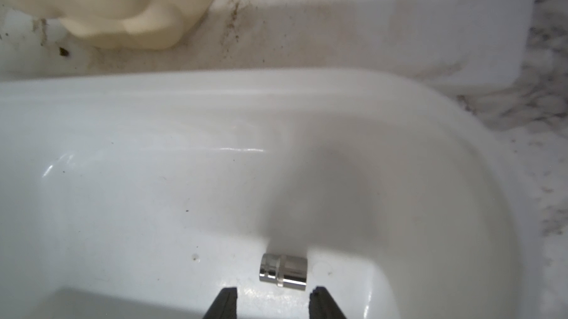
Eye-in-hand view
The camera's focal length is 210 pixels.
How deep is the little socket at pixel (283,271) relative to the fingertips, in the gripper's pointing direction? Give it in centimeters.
2.2 cm
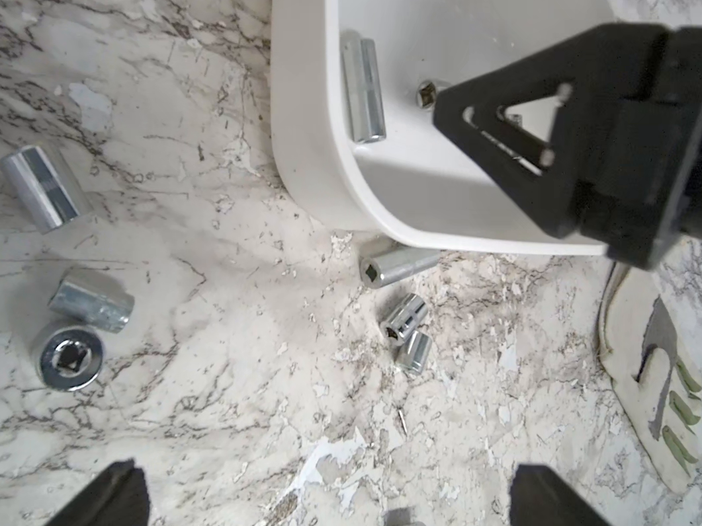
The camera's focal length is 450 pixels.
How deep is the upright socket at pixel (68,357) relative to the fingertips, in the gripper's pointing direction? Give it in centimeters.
5.1 cm
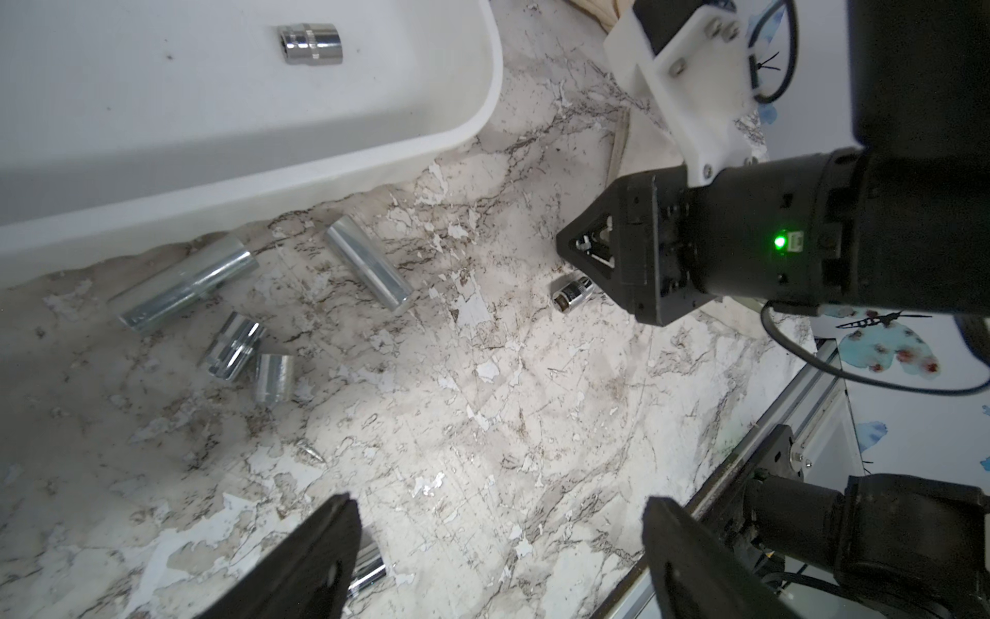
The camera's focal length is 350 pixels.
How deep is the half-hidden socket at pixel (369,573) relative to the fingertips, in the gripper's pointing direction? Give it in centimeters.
3.1 cm
